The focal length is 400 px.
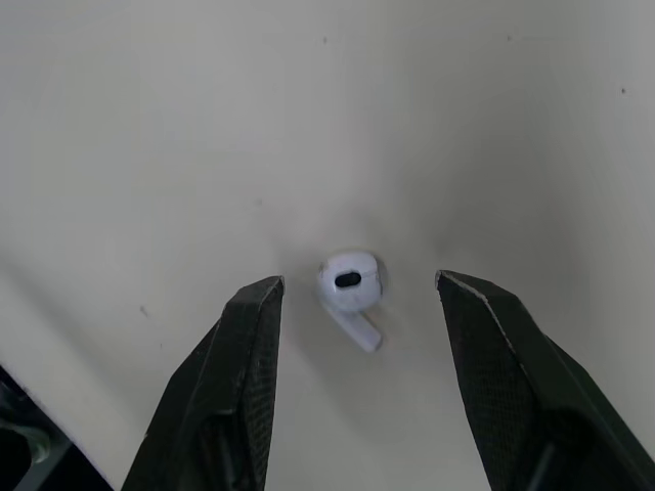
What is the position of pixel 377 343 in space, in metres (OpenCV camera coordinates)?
(0.014, 0.026, 0.112)

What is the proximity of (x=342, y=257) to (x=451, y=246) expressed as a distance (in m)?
0.029

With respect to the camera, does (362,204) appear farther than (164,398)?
Yes

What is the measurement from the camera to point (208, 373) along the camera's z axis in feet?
0.213

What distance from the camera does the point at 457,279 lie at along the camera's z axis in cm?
9.1

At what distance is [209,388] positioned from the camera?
2.47 inches

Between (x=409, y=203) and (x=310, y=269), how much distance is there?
0.105ft

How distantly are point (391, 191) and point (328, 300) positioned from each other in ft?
0.111

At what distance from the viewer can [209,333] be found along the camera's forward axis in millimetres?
75

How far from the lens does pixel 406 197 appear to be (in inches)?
4.05

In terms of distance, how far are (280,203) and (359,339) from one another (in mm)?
43

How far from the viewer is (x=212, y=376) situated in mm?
64

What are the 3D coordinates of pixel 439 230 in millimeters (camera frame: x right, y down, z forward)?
(29, -5, 104)

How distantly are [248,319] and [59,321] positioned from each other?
0.271ft

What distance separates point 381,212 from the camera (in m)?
0.105

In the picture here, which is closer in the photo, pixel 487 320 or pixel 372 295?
pixel 487 320

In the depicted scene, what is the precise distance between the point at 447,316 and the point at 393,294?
0.066 ft

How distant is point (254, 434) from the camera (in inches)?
2.70

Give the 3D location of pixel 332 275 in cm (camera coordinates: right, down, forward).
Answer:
(0.1, 0.7, 10.6)

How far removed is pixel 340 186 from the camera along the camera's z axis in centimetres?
10.4
